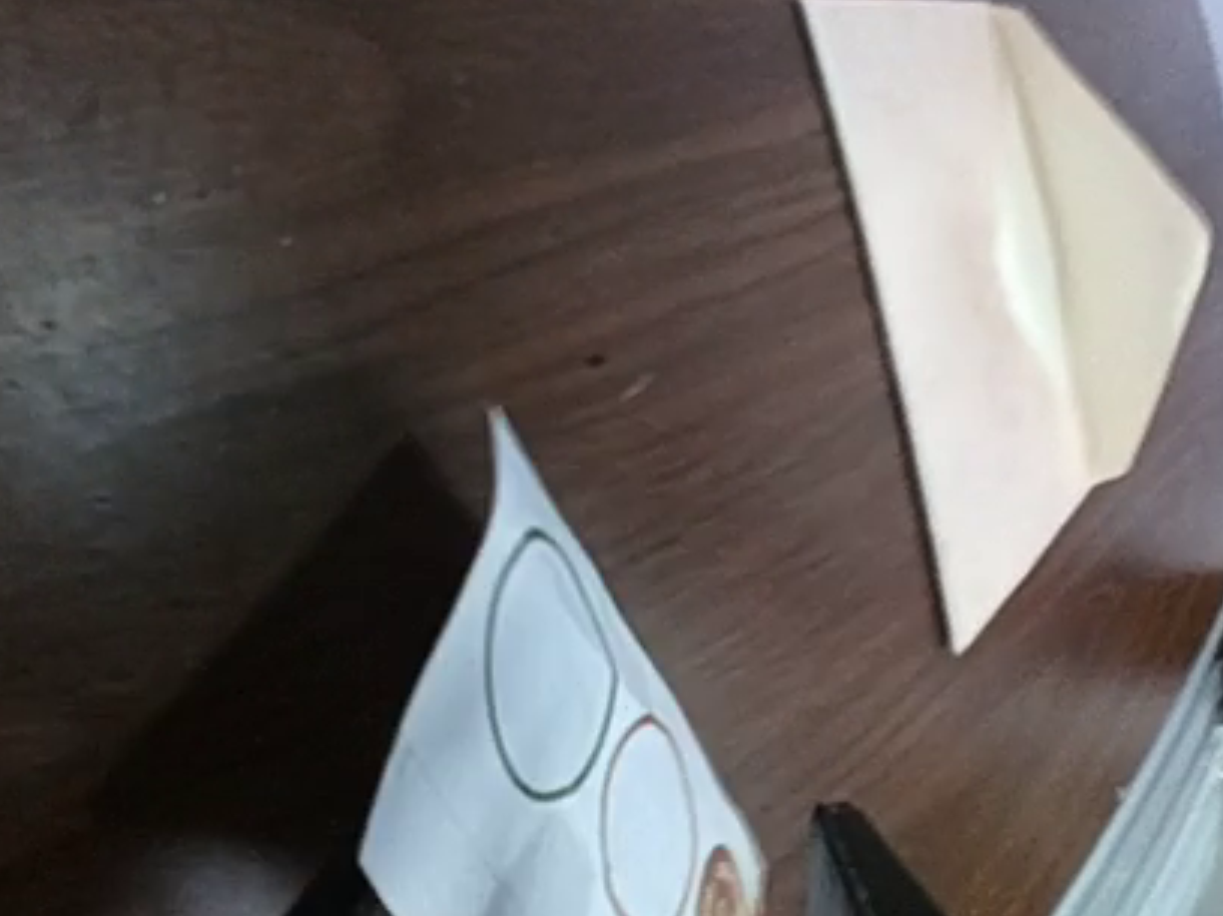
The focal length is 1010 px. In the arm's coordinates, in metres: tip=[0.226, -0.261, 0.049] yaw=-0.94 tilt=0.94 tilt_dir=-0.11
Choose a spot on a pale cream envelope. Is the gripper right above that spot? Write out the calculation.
Pale cream envelope: pixel (1038, 253)
Going straight down, the gripper lands at: (385, 771)
Error right in the picture ≈ 0.216 m
Error up in the picture ≈ 0.116 m
Picture right, in the arm's axes = (cos(yaw), sin(yaw)) = (cos(-0.94), sin(-0.94)) = (0.590, -0.808)
Picture up, in the arm's axes = (-sin(yaw), cos(yaw)) = (0.808, 0.590)
Move = error right × picture right + error up × picture up = 0.216 × (0.590, -0.808) + 0.116 × (0.808, 0.590) = (0.221, -0.106) m
Goal = tip + move = (0.226, -0.261) + (0.221, -0.106) = (0.447, -0.367) m
Distance to move = √(0.221² + (-0.106)²) = 0.245 m
Lined up (within 0.02 m)? 0.245 ≥ 0.02, so no
